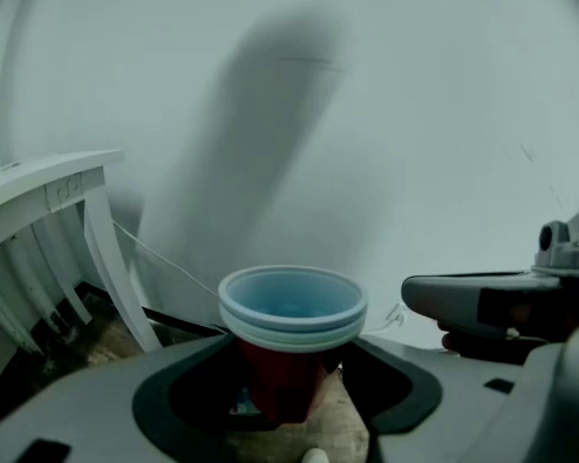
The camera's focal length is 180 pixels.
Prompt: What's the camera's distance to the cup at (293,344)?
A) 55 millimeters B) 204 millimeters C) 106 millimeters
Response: A

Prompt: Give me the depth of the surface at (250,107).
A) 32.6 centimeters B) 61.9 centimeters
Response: A

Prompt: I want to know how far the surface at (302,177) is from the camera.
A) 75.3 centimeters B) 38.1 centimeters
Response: B

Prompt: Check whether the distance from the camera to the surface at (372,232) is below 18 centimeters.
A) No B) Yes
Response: A

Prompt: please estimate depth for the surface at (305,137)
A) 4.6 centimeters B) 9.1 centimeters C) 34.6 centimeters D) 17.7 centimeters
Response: C

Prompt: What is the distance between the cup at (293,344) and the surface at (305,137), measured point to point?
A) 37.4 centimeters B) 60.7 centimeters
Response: A

